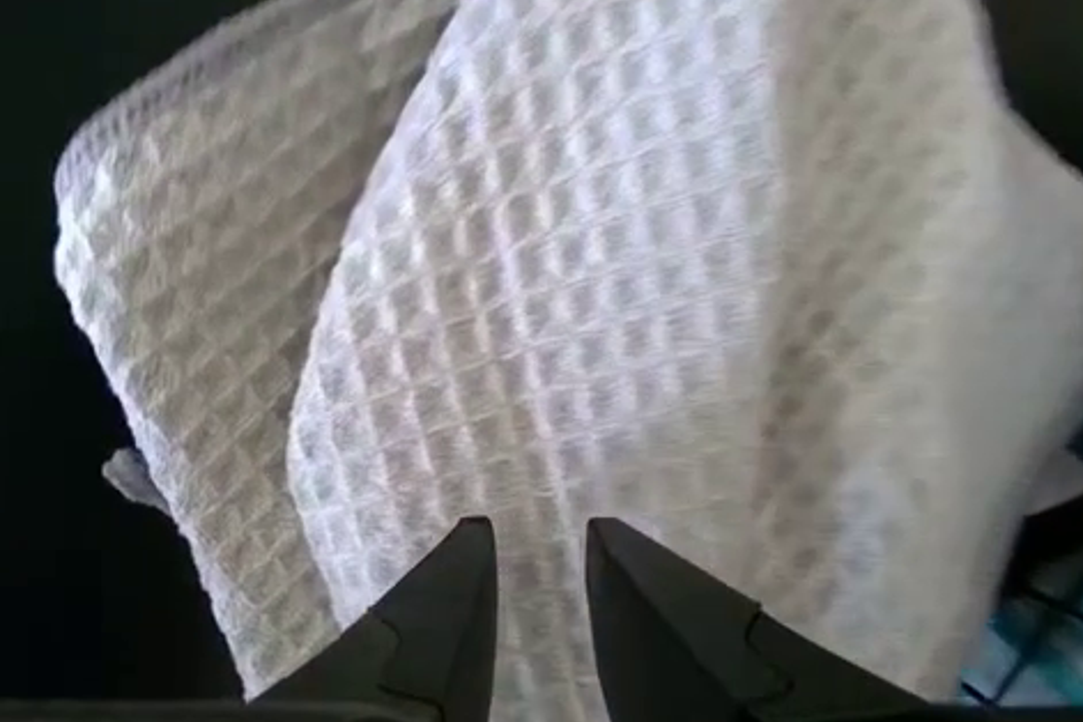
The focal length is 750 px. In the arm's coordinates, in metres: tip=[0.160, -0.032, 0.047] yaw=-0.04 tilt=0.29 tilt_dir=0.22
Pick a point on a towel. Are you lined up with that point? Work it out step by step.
Towel: at (539, 263)
Where the gripper would land: (522, 522)
Offset right in the image ≈ 0.004 m
Offset up in the image ≈ 0.040 m
Image right, in the arm's axes = (cos(yaw), sin(yaw)) = (cos(-0.04), sin(-0.04)) = (0.999, -0.040)
Image up, in the arm's axes = (-sin(yaw), cos(yaw)) = (0.040, 0.999)
Move = offset right × image right + offset up × image up = 0.004 × (0.999, -0.040) + 0.040 × (0.040, 0.999) = (0.006, 0.040) m
New position = tip + move = (0.160, -0.032) + (0.006, 0.040) = (0.166, 0.008) m
Distance to move = √(0.006² + 0.040²) = 0.040 m
Lined up (within 0.02 m)? 0.040 ≥ 0.02, so no
